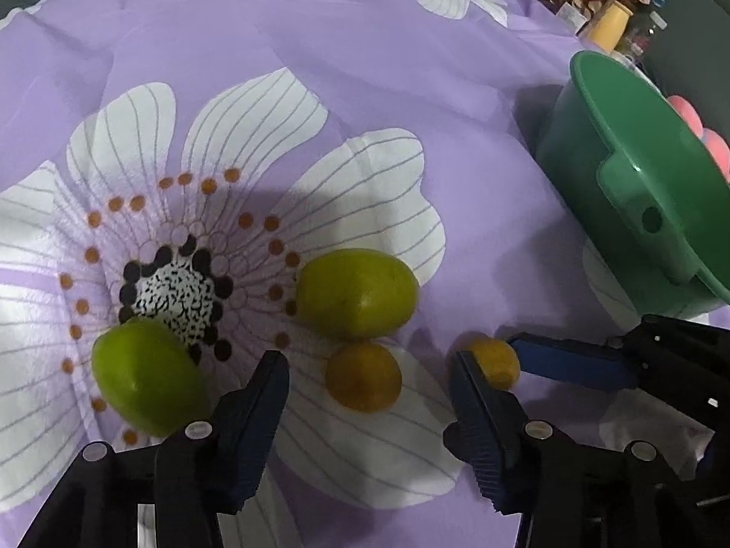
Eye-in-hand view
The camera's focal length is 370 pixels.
(1) Tap the green fruit at pixel (145, 372) on its left side, camera view. Does the green fruit at pixel (145, 372) end up farther or closer, relative to the yellow-green fruit at pixel (350, 294)?
Solution: closer
(2) If the aim is to nudge the yellow-green fruit at pixel (350, 294) so it ends up nearer the green fruit at pixel (145, 372), should the gripper contact the yellow-green fruit at pixel (350, 294) on its right or left side from the camera's perspective?
Solution: right
